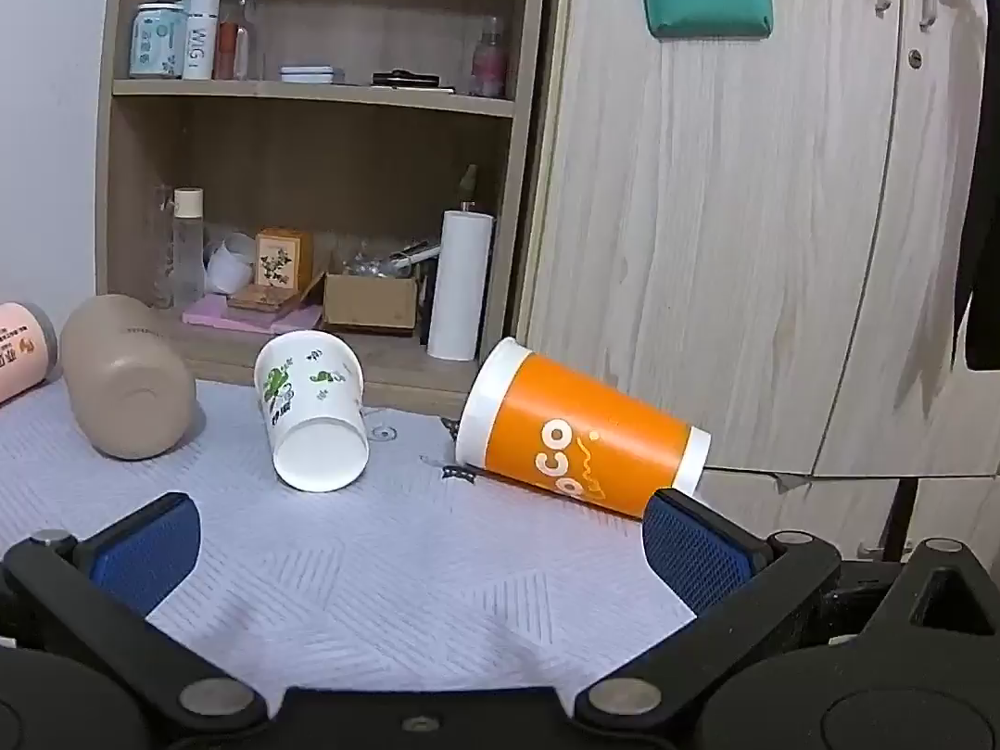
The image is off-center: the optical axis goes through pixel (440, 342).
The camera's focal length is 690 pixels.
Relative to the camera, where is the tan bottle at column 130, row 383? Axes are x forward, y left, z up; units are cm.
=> 35.8, 16.1, -2.3
